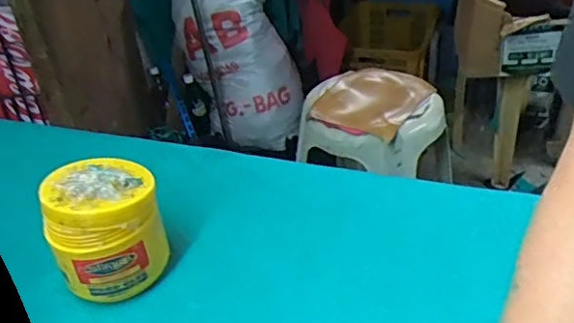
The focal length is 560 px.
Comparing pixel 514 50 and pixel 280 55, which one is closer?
pixel 514 50

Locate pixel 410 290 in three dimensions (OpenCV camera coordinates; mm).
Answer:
(111, 116, 505)

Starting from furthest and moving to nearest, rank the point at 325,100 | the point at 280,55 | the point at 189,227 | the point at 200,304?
the point at 280,55, the point at 325,100, the point at 189,227, the point at 200,304

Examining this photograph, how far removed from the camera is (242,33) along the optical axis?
1916 millimetres

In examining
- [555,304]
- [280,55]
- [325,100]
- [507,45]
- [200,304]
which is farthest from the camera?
[280,55]

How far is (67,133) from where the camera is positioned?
762 mm

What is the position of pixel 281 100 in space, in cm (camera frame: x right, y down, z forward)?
(-1.8, -21.0, 192.6)

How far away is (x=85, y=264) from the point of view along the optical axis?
0.468m

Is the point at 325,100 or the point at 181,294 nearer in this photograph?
the point at 181,294

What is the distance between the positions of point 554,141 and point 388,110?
910mm

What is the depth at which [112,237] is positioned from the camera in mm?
462

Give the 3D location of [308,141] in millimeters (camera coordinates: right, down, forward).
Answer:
(44, -40, 1126)

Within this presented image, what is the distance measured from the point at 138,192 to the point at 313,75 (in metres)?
1.716

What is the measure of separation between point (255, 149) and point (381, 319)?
145.6 cm

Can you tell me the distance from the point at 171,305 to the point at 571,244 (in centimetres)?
33.2

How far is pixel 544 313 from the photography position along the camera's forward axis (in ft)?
0.965

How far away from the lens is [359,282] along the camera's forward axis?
0.521 metres

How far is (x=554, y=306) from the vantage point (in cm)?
29.3

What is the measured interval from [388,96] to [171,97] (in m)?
1.169

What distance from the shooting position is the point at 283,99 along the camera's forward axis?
1928 mm

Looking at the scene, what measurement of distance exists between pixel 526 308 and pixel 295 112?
1682 millimetres

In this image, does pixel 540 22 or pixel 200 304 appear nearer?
pixel 200 304

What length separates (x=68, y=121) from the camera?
139.3cm
